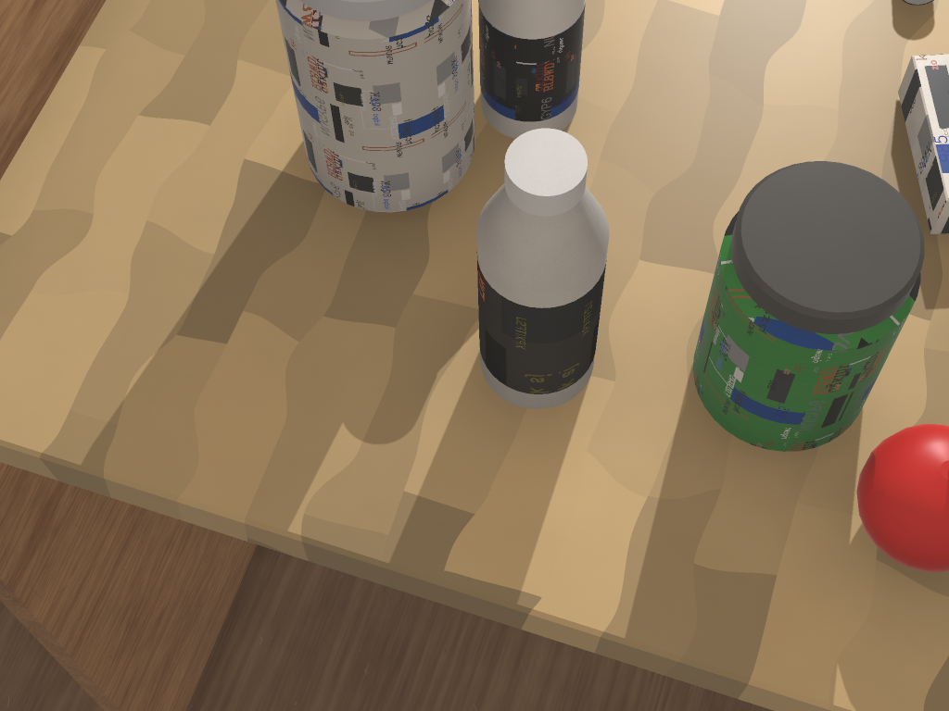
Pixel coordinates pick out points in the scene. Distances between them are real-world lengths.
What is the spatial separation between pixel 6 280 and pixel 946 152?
1.447 ft

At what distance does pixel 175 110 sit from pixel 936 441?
15.64 inches

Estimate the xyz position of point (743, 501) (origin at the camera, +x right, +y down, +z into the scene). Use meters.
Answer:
(0.116, 0.063, 0.630)

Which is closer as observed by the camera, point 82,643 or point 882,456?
point 882,456

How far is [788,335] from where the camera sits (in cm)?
55.3

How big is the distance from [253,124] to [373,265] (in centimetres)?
10.3

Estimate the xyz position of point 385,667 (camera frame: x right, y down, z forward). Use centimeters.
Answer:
(-7.8, 27.3, 128.6)

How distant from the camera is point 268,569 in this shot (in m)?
1.330

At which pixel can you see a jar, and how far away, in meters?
(806,304), 0.539 meters

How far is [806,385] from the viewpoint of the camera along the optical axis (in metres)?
0.579

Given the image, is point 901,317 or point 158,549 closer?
point 901,317

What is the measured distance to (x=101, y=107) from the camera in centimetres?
73.5

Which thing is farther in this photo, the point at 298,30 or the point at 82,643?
the point at 82,643

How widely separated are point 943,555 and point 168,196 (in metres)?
0.390

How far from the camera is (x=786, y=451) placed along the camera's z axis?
2.080 ft

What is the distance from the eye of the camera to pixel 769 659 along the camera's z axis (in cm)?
59.8

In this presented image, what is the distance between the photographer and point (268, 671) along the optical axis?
50.62 inches

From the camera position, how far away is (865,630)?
1.977ft
